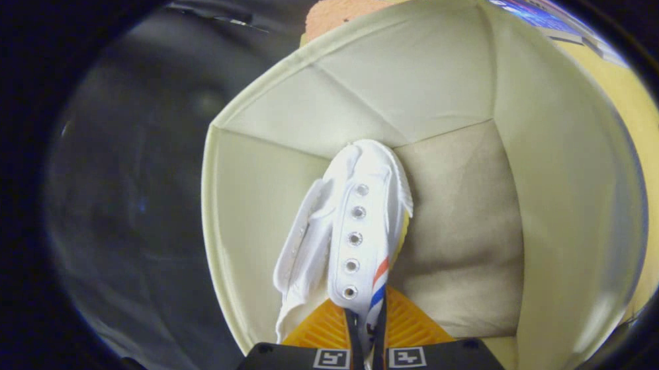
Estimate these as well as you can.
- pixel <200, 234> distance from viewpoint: 0.37 meters
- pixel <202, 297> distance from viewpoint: 0.33 meters
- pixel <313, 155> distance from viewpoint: 0.23 meters
